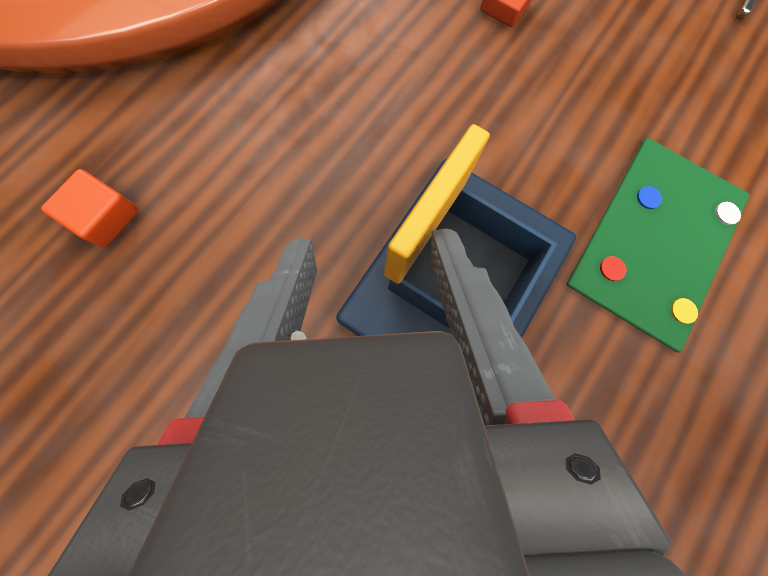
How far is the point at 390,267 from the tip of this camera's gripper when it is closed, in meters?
0.011

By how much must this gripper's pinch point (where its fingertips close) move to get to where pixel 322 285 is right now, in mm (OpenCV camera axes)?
(-33, 15, 64)

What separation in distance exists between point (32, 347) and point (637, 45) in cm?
46.4

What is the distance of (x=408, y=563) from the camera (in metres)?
0.027

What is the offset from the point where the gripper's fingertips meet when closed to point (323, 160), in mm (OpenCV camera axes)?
(-36, -70, 84)

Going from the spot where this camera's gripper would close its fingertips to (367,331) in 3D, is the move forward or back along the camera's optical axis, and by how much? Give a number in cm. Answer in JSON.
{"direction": "forward", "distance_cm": 4.7}

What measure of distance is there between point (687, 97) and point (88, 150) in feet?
1.402

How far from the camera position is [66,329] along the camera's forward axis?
0.219m

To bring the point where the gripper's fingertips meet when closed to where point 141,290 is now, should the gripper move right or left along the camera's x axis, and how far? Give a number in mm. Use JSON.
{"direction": "left", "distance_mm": 143}

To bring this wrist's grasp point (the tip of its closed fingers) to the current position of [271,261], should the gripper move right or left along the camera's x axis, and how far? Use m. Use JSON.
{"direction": "left", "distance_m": 0.066}

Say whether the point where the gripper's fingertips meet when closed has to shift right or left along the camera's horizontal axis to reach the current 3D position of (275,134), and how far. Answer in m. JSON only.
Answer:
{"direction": "left", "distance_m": 0.070}

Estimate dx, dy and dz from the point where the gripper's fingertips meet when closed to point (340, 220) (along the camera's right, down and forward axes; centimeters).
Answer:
(-2.3, -2.7, 7.4)

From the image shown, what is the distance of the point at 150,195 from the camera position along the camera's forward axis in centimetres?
24.0

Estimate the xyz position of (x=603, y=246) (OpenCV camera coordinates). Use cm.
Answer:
(14.3, -2.7, 24.2)

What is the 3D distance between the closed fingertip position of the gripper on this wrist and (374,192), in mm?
93

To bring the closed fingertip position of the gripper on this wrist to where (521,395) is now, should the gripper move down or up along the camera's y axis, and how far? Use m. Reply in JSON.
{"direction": "down", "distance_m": 0.040}

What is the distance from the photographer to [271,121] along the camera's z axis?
257mm

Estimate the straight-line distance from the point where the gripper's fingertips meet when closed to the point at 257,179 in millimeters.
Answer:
125

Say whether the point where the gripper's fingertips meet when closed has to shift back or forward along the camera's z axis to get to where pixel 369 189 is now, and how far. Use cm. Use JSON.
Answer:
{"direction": "forward", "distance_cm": 8.0}

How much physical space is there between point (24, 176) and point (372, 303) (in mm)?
241
